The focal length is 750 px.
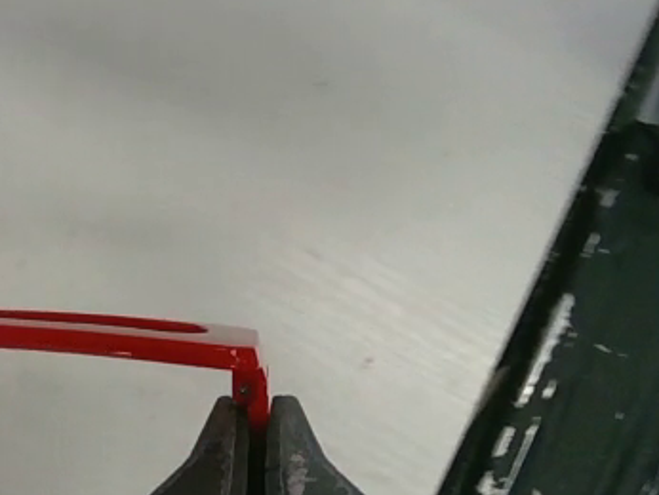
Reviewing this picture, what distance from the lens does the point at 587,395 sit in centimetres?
28.3

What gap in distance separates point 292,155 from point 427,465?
0.12 metres

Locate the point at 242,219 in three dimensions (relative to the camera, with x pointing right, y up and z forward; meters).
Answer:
(-0.032, 0.010, 0.273)

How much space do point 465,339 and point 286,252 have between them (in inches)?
2.94

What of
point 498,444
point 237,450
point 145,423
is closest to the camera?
point 237,450

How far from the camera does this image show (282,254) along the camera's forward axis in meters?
0.27

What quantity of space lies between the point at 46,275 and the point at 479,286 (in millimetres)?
159

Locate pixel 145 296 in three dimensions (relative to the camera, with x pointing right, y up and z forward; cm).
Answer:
(-6.6, -1.7, 26.2)

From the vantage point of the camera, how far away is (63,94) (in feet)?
0.88

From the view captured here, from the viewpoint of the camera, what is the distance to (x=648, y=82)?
1.014 feet

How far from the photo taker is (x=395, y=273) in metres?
0.28

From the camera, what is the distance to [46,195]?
261 mm

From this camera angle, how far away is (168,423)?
0.841ft

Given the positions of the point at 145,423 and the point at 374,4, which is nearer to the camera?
the point at 145,423

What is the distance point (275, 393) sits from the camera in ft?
0.87

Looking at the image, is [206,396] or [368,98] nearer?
[206,396]

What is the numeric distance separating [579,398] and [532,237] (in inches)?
2.50

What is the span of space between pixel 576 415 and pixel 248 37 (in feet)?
0.61

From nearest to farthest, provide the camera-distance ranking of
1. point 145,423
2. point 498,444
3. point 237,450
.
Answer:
point 237,450
point 145,423
point 498,444

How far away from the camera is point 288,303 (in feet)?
0.89

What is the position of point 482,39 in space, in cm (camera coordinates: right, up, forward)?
(5.9, 8.0, 30.1)

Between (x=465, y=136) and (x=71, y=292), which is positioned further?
(x=465, y=136)

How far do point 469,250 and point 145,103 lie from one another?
132 mm
